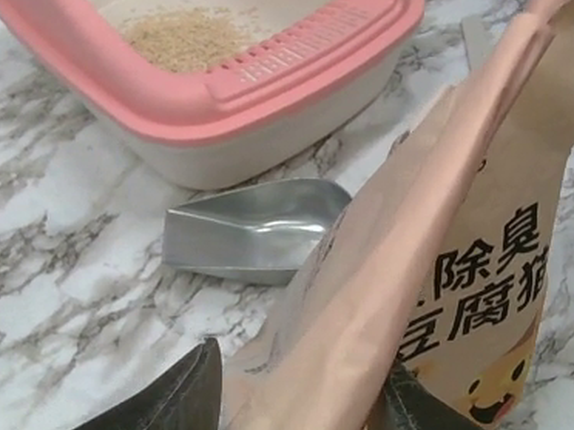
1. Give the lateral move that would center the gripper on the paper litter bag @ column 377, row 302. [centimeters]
right: 1.9
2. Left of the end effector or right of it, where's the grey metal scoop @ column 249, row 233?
left
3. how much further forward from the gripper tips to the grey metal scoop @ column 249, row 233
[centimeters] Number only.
24.5
